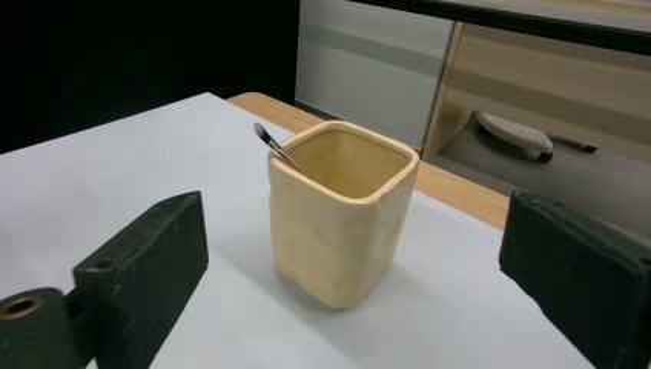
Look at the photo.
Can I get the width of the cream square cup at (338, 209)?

About 9.5 cm.

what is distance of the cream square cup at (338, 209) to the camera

About 18.6 cm.

